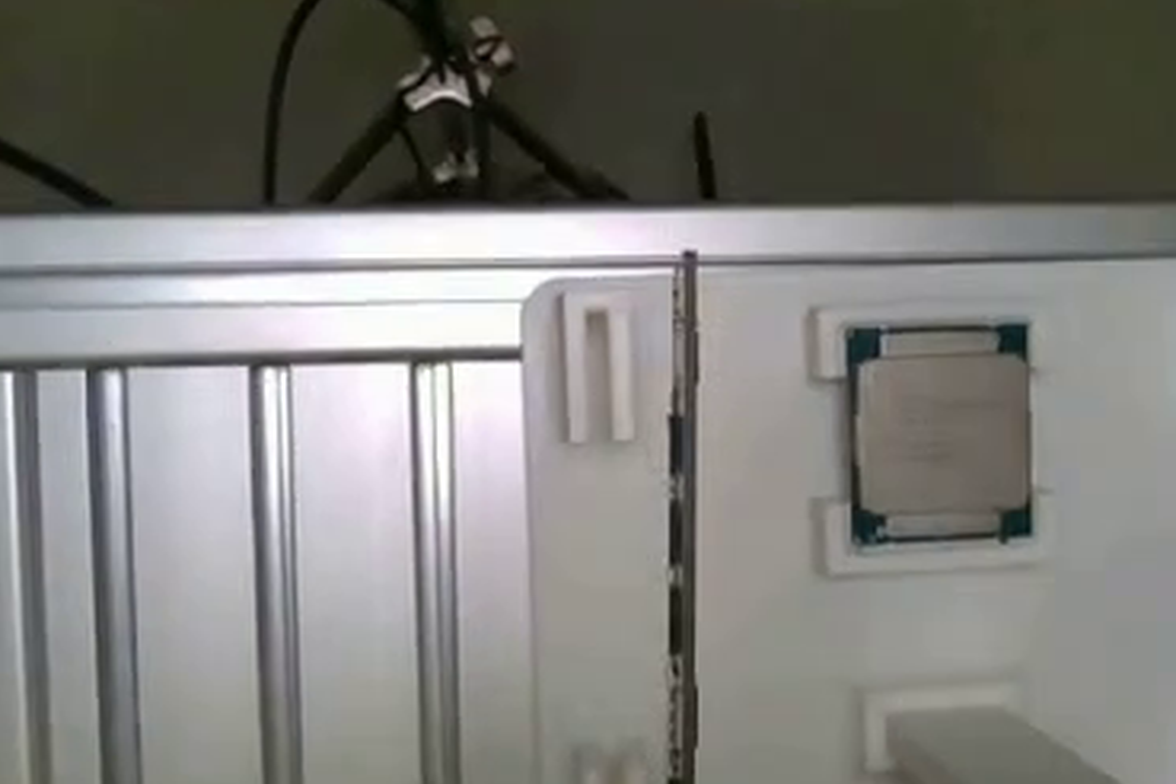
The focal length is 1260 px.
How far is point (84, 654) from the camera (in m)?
0.302
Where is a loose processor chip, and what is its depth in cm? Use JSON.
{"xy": [938, 435], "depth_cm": 29.6}
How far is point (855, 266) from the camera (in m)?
0.312
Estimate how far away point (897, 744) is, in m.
0.296
